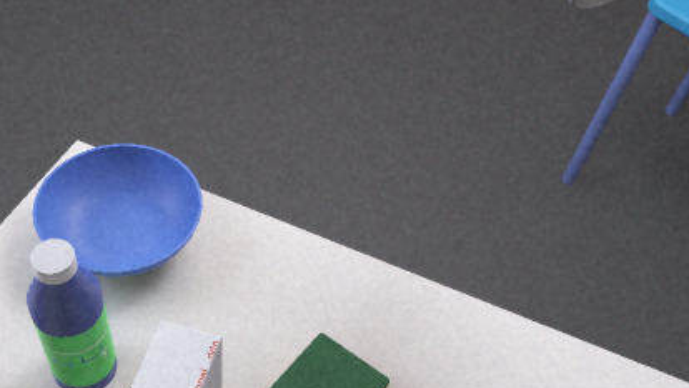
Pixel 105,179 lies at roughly 72.9 cm from the camera.
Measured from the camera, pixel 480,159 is 178.1 cm away.
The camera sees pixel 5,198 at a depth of 153.4 cm.
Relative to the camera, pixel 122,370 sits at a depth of 61.2 cm.
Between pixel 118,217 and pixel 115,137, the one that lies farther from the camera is pixel 115,137.
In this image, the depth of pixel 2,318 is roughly 62.8 cm.
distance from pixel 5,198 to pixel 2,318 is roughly 100.2 cm
